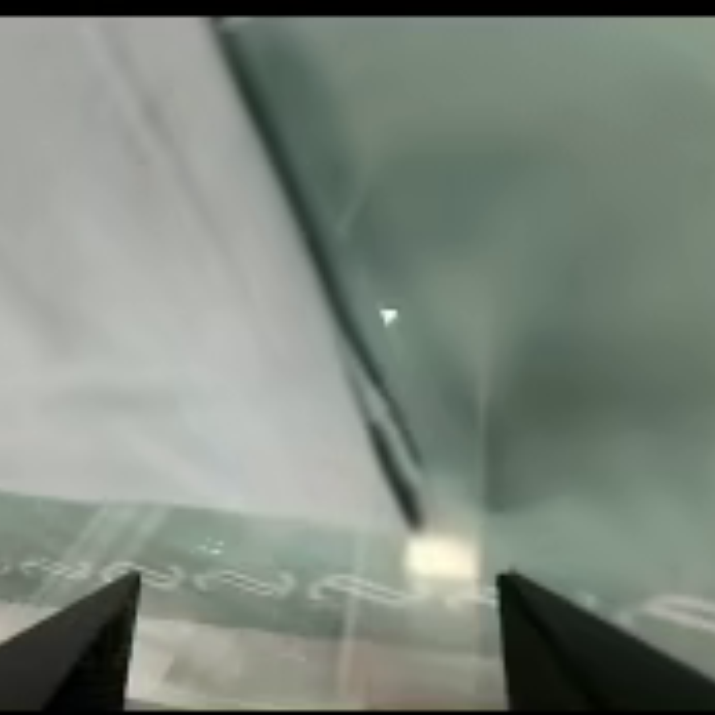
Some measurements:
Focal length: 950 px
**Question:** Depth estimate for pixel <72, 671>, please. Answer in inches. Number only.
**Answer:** 5.8

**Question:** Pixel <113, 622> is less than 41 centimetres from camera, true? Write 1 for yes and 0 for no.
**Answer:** 1

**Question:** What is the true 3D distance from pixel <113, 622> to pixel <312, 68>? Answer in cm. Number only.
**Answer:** 10.2

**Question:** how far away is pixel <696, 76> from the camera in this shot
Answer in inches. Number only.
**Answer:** 4.7

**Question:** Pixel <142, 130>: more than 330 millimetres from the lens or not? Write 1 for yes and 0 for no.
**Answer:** 0

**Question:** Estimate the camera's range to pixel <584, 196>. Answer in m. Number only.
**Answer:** 0.137

